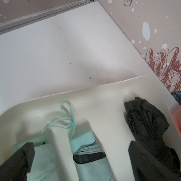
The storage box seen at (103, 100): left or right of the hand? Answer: Right.
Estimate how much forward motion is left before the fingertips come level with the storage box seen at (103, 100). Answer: 17.4 cm.
